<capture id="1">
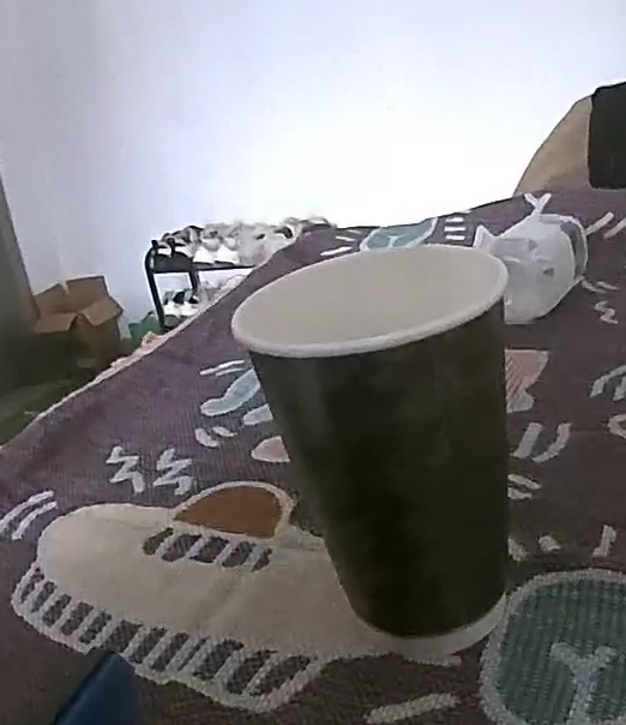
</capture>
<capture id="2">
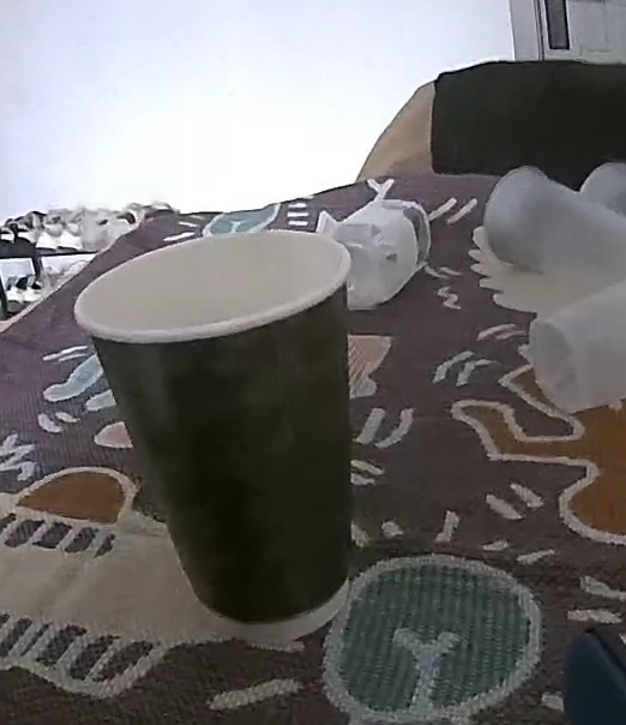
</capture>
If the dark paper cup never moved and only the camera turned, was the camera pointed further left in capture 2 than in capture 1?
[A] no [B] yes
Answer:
A
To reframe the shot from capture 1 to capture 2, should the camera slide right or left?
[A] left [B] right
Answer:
B
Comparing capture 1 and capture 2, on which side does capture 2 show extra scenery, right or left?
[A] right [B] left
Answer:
A
